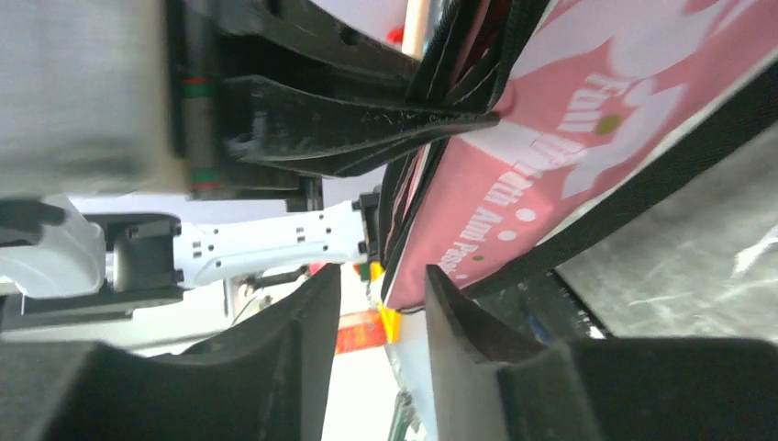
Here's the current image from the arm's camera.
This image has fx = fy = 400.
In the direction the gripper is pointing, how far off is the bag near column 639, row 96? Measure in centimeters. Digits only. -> 6.5
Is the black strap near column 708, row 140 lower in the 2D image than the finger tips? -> no
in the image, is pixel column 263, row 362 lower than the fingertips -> yes
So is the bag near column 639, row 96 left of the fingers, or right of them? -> right
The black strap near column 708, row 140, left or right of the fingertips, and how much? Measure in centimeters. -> right by 15.3
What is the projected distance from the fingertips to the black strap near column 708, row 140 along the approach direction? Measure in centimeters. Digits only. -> 6.7
